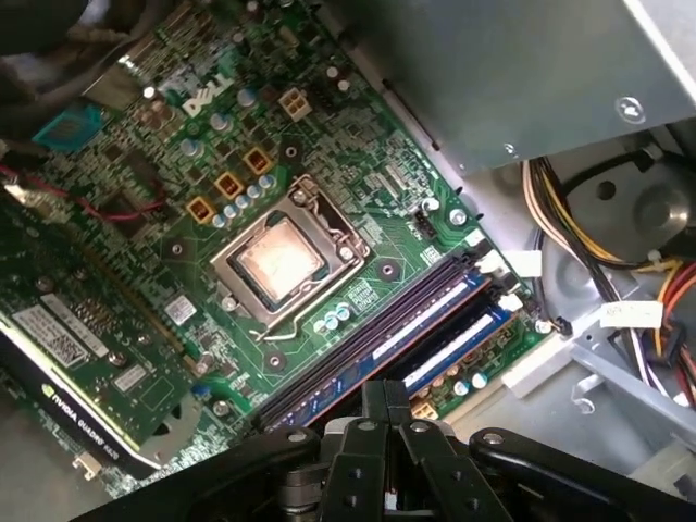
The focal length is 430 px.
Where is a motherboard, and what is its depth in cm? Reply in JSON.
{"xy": [252, 249], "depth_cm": 21.0}
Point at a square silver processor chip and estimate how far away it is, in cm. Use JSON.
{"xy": [278, 260], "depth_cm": 21.1}
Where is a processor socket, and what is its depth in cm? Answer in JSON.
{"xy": [300, 250], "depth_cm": 21.0}
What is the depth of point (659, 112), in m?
0.078
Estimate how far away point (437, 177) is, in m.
0.211
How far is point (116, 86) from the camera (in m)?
0.200
